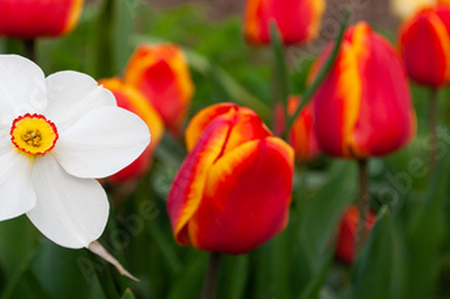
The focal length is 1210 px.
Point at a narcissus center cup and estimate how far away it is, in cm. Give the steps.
Location: (33, 135)
Opposite edges: (11, 128), (58, 139)
Size in pixels = √((58 - 11)² + (139 - 128)²) = 48 px
Physical size ≈ 1.4 cm
Depth = focal length × physical size / size in pixels = 1210 × 1.4 / 48 = 35.3 cm
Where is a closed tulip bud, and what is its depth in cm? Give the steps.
Location: (230, 182)
Opposite edges: (220, 251), (242, 107)
Size in pixels = √((242 - 220)² + (251 - 107)²) = 146 px
Physical size ≈ 5.4 cm
Depth = focal length × physical size / size in pixels = 1210 × 5.4 / 146 = 44.8 cm
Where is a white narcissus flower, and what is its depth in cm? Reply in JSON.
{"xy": [29, 149], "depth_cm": 36.1}
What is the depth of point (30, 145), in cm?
36.2
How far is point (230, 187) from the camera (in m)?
0.448
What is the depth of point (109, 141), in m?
0.367
